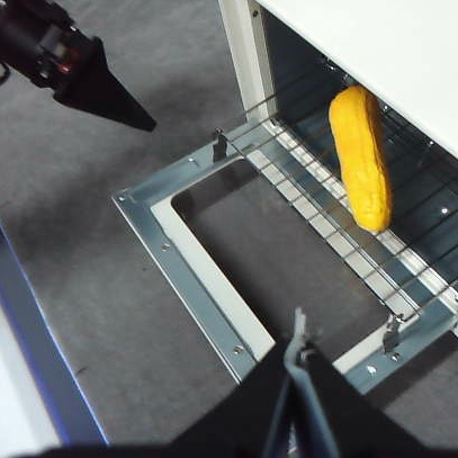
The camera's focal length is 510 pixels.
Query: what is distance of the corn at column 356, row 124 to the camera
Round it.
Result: Maybe 40 centimeters.
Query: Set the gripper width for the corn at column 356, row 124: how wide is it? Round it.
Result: Maybe 3 centimeters.
